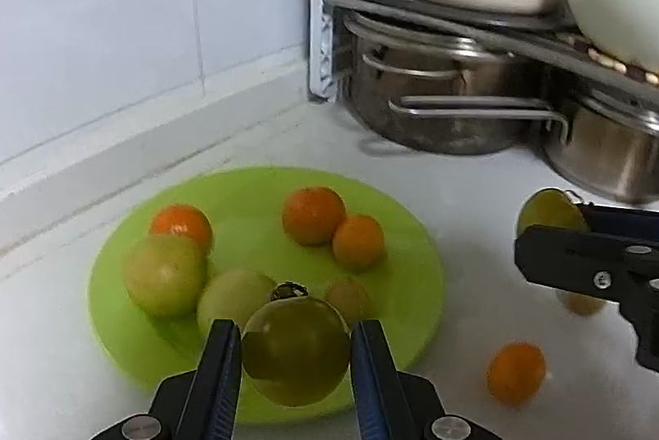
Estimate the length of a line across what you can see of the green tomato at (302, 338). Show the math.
True span: about 2.9 cm
Edge pixels: (263, 395), (327, 303)
Apparent span = sqrt((327 - 263)^2 + (395 - 303)^2) = 112 px
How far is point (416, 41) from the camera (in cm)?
39.5
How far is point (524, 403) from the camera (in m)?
0.245
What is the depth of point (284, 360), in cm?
11.8
